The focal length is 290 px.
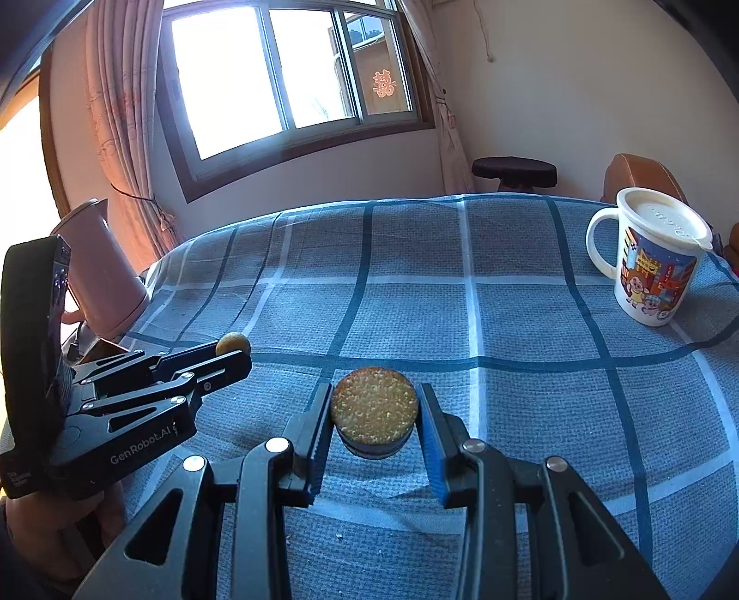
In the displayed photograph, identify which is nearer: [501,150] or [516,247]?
[516,247]

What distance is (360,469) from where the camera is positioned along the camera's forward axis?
0.140 metres

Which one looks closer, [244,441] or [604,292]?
[244,441]

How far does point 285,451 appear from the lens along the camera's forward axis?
2.91 inches

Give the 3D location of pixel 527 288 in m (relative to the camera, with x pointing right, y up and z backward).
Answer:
(0.142, 0.027, -0.231)

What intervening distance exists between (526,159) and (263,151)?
1774 millimetres

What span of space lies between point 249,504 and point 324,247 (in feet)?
0.950

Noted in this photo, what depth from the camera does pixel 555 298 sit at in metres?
0.214

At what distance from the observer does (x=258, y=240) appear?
0.347 metres

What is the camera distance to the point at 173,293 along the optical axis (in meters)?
0.364

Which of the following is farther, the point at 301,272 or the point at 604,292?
the point at 301,272

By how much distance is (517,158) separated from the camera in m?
1.674

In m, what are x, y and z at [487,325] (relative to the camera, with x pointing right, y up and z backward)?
(0.088, -0.006, -0.204)

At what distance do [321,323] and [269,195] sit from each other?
119.7 centimetres

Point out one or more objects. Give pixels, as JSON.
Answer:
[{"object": "pink kettle", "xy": [99, 273]}, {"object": "lidded cartoon mug", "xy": [651, 263]}]

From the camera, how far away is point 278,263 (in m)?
0.325

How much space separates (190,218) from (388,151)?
127.8cm

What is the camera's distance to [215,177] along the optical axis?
970 millimetres
